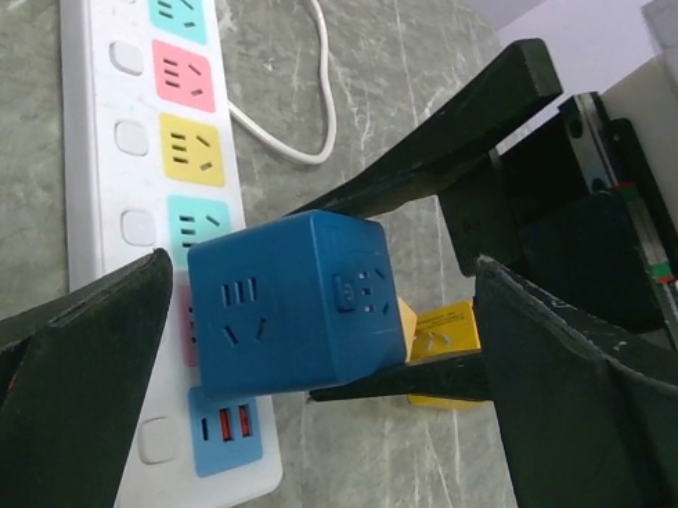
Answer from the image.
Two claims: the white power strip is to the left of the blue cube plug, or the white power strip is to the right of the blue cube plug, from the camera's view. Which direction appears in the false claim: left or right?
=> right
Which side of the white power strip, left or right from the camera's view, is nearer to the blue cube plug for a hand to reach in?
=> right
